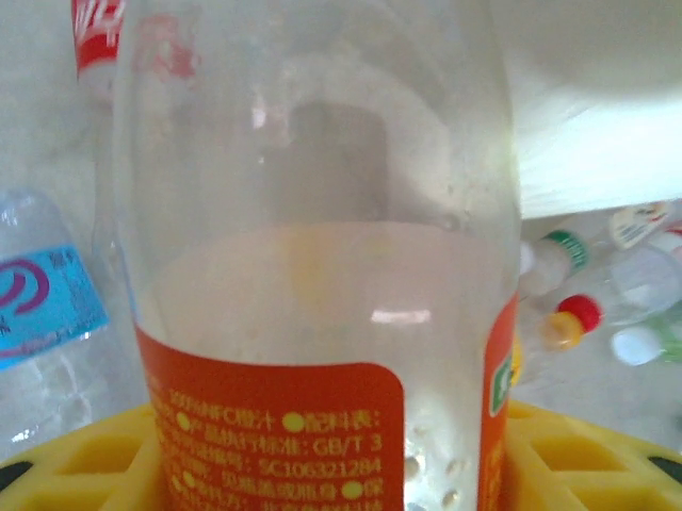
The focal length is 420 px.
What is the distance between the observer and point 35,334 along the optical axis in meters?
0.20

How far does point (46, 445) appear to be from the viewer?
0.221 ft

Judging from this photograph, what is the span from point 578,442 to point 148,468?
2.70 inches

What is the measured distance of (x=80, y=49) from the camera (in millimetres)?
228

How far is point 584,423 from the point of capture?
0.238 feet

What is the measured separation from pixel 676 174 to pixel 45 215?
1.057ft

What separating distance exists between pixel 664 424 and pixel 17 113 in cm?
61.4

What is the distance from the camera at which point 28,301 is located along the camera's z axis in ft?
0.64

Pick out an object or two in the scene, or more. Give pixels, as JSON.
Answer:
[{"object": "clear plastic bottle", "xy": [321, 213]}]

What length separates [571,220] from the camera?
0.36 meters

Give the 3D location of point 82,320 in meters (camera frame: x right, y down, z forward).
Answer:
(-0.128, 0.032, 0.210)

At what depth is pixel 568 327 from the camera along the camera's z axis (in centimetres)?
33.2

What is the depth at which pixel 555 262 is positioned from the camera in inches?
13.03

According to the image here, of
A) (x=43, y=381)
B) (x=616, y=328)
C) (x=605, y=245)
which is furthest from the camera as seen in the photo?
(x=616, y=328)

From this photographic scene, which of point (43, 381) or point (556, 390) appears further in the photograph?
point (556, 390)

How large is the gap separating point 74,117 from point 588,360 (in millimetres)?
469

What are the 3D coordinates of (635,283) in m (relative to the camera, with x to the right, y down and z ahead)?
(0.277, 0.025, 0.381)

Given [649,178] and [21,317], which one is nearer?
[649,178]
